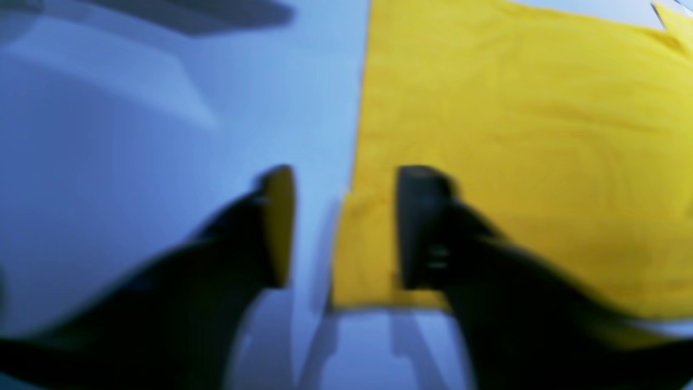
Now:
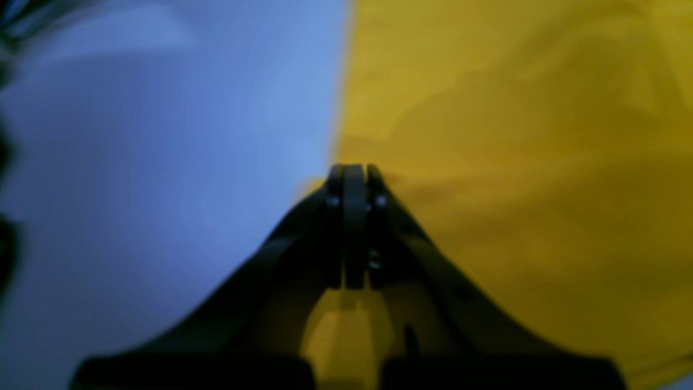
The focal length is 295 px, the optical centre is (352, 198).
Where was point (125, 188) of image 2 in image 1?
[117, 264]
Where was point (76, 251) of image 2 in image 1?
[49, 322]
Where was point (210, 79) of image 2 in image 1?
[221, 174]
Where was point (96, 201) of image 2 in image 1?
[75, 269]
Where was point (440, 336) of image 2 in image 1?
on the gripper
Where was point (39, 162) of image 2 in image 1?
out of view
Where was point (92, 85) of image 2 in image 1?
[58, 115]
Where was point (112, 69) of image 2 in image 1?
[90, 106]
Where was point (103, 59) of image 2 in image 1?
[74, 85]
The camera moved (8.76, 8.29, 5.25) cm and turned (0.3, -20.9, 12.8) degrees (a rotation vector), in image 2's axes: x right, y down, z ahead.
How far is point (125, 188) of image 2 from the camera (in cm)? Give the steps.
In image 1: (117, 264)
Lens distortion: small
Without the rotation = (117, 264) rotated by (-0.3, 20.9, -12.8) degrees = (273, 285)
Parallax in x = 273 − 125 = 148 px
Pixels from centre = 273 − 352 = -79 px
Depth = (focal length × move right − pixels from centre × move ahead) ÷ parallax = (295 × 8.76 − (-79) × 5.25) ÷ 148 = (2584.2 − (-414.75)) ÷ 148 = 2998.95 ÷ 148 = 20.3 cm
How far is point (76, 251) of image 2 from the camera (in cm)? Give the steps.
In image 1: (49, 322)
Lens distortion: too large to triangulate
Estimated depth ≈ 19.6 cm
